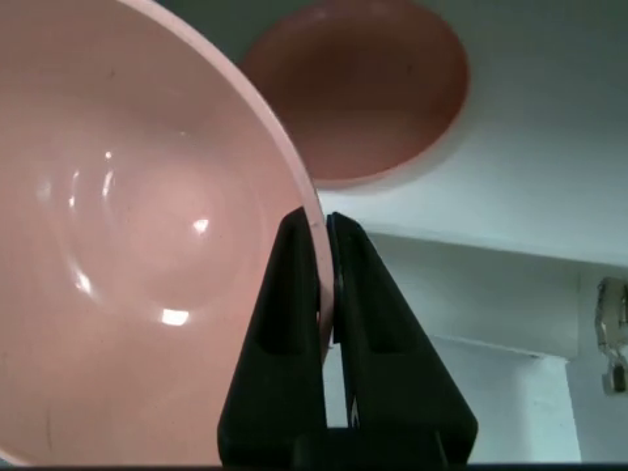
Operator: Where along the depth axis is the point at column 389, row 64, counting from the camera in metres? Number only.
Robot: 0.321
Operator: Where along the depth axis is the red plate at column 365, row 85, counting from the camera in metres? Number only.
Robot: 0.318
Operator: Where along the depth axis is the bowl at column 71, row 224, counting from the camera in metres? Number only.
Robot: 0.162
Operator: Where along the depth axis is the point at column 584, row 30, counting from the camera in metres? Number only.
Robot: 0.312
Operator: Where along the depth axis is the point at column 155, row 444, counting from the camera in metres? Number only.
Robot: 0.145
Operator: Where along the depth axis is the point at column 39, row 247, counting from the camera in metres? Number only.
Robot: 0.158
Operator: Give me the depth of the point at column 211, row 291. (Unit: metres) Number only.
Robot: 0.164
